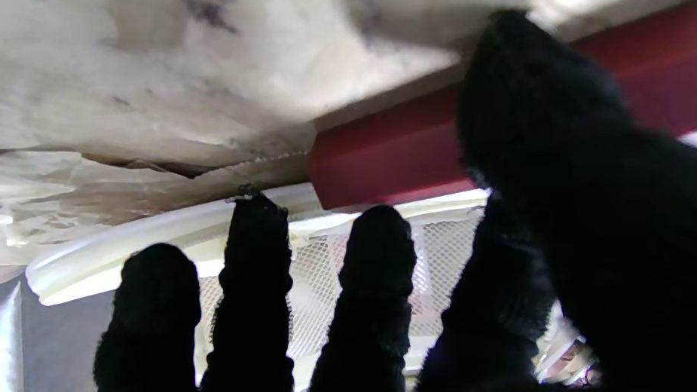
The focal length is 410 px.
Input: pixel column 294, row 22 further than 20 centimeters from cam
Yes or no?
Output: no
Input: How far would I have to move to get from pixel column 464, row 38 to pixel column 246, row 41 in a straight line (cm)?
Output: 3.8
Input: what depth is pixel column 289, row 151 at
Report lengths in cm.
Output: 12.3
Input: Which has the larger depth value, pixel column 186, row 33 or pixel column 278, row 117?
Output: pixel column 278, row 117
